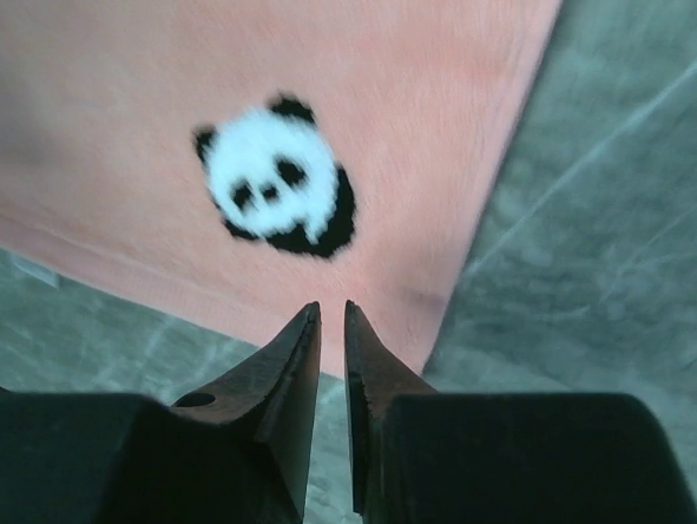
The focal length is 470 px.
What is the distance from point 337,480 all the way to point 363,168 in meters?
0.156

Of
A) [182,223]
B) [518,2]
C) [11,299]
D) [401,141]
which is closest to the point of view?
[518,2]

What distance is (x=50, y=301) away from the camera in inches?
9.88

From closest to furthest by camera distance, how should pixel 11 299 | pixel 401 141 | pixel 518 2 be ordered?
1. pixel 518 2
2. pixel 401 141
3. pixel 11 299

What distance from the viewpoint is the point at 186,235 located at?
0.665 feet

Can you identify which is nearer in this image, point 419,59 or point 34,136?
point 419,59

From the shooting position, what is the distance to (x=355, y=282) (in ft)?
0.612

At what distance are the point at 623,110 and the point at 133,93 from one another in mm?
175

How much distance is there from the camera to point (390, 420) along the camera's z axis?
1.39 inches

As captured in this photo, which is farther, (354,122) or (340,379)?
(340,379)

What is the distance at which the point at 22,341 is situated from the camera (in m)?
0.271

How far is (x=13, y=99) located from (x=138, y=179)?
0.072 m

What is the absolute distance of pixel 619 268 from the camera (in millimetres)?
155

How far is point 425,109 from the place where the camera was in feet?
0.500

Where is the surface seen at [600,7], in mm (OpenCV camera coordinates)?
(73, -73, 132)

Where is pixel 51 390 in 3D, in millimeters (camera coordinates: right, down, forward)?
(-180, 78, 279)

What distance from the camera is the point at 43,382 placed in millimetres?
279

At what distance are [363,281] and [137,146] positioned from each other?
0.109 meters

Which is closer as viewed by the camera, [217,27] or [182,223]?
[217,27]

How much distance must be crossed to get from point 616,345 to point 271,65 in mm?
157

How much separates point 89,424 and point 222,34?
16.1cm

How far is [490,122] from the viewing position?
14.9 centimetres

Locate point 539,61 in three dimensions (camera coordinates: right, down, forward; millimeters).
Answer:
(59, -61, 141)
